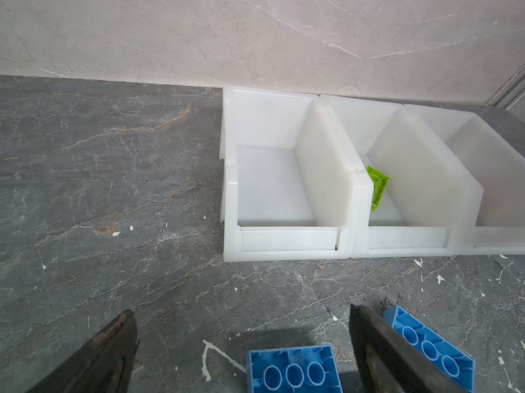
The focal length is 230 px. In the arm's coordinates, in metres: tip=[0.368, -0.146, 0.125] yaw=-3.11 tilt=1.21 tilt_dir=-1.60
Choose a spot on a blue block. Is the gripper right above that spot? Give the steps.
Blue block: at (449, 359)
Spot straight below the gripper: (225, 371)
Gap right in the image: about 0.178 m
Gap up in the image: about 0.004 m
Image right, in the arm's axes = (cos(yaw), sin(yaw)) = (cos(-3.11), sin(-3.11)) = (-1.000, -0.032)
Image up, in the arm's axes = (-sin(yaw), cos(yaw)) = (0.032, -1.000)
Move = gap right * image right + gap up * image up = 0.178 * (-1.000, -0.032) + 0.004 * (0.032, -1.000) = (-0.178, -0.010) m
Goal = tip + move = (0.368, -0.146) + (-0.178, -0.010) = (0.190, -0.156) m
Distance to move = sqrt((-0.178)^2 + (-0.010)^2) = 0.178 m
Lined up (within 0.02 m)? 0.178 >= 0.02, so no
